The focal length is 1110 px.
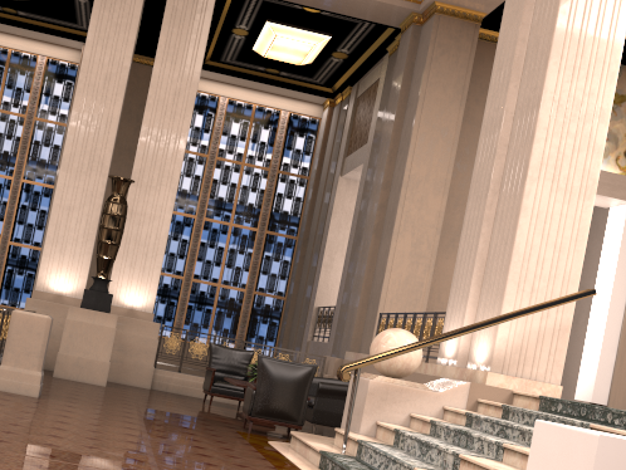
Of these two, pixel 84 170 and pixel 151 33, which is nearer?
pixel 84 170

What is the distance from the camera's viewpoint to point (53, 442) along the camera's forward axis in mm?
7381

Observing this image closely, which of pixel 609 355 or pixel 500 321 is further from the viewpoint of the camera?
pixel 609 355

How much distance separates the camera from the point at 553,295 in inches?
413

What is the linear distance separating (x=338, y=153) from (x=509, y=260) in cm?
1204

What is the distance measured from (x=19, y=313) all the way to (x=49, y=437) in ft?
10.9

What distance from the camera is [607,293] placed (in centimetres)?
1763

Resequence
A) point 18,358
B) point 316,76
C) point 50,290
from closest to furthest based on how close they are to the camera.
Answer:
point 18,358
point 50,290
point 316,76

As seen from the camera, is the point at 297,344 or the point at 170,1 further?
the point at 297,344

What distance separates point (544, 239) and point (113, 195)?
6558 millimetres

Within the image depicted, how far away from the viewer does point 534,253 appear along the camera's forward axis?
10.5 m

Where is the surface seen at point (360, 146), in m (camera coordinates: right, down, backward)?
(0.86, -1.62, -20.62)

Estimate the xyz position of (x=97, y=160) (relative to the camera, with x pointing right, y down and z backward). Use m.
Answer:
(-3.16, -1.09, -16.21)

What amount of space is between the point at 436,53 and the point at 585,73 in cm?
595

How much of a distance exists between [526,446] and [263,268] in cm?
1636

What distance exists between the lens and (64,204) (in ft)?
52.7

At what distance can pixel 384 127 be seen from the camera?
17.7 metres

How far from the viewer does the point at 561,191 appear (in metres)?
10.6

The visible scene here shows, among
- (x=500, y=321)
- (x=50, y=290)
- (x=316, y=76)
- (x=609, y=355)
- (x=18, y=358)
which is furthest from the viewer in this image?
(x=316, y=76)

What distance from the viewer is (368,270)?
16798mm

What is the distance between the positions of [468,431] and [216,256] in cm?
1566

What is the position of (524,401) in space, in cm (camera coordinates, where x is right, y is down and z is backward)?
(191, 151, -1001)

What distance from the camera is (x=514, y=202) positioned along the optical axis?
35.1ft
